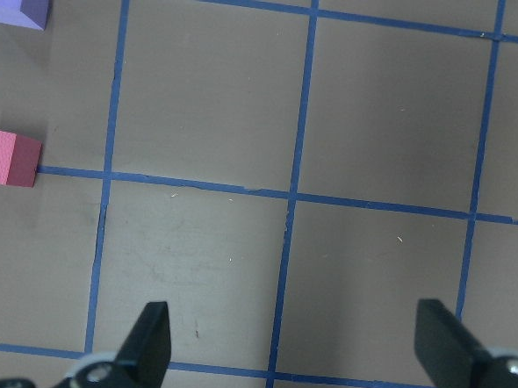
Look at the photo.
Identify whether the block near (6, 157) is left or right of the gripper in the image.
Left
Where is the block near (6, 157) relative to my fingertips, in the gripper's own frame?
0.307m left, 0.033m up, 0.309m forward
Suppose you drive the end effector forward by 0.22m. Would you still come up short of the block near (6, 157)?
Yes
